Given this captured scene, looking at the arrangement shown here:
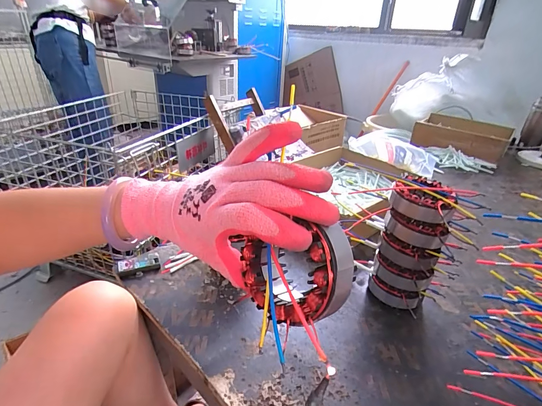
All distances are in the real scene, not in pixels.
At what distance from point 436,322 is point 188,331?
0.368 m

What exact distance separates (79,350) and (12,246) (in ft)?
0.517

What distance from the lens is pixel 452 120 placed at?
1.285m

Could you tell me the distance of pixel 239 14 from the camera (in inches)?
79.93

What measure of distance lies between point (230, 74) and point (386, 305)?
1.848 m

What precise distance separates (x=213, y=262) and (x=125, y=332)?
266mm

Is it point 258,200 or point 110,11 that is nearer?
point 258,200

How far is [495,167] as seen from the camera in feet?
3.474

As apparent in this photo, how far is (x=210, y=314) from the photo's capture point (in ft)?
1.591

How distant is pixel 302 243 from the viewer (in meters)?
0.208

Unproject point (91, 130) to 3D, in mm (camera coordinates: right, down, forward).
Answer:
(-837, -336, 1518)

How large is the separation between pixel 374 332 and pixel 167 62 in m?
1.582

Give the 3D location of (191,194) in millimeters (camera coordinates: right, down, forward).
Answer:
(-62, -7, 255)

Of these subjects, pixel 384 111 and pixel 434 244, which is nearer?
pixel 434 244

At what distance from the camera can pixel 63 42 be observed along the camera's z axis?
5.247 ft

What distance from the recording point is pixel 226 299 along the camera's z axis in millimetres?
515

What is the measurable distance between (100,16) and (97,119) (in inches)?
43.30

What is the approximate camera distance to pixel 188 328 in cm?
45.7

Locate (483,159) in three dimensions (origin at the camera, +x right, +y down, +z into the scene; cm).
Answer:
(71.6, -14.8, 109.5)

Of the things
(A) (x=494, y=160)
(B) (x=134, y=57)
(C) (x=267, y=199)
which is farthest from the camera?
(B) (x=134, y=57)

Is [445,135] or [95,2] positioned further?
[95,2]

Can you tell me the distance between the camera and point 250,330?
0.462 metres

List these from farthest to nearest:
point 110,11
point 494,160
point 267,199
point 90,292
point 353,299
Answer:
point 110,11
point 494,160
point 353,299
point 90,292
point 267,199
